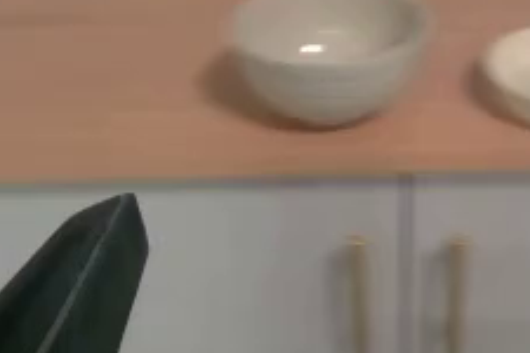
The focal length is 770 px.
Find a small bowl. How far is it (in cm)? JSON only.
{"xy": [330, 36], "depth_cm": 61.0}
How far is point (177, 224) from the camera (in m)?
0.58
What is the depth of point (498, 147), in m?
0.54
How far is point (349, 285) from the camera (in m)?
0.63
